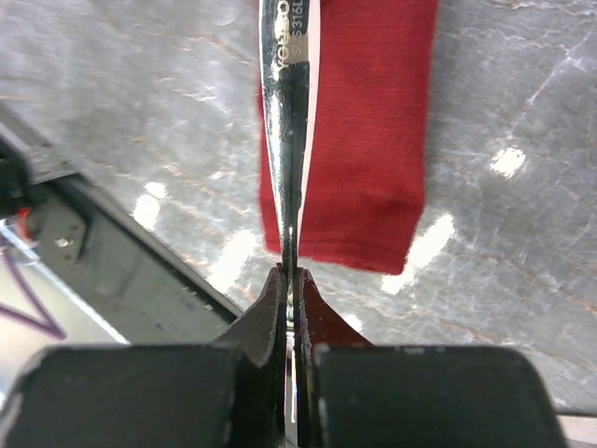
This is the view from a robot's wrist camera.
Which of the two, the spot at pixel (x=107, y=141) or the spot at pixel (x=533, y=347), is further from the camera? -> spot at pixel (x=107, y=141)
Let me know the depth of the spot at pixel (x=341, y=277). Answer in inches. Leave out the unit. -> 9.5
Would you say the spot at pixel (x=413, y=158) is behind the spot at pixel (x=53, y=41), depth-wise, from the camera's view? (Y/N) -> N
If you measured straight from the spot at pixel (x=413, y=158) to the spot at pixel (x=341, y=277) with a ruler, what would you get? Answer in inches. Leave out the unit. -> 3.9
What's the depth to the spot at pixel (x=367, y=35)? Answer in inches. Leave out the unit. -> 6.2
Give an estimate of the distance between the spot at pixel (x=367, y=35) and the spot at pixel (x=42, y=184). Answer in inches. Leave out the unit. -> 12.3
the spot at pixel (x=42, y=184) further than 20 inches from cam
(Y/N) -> N
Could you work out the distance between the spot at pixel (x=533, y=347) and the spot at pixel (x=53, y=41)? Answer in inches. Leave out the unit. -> 15.1
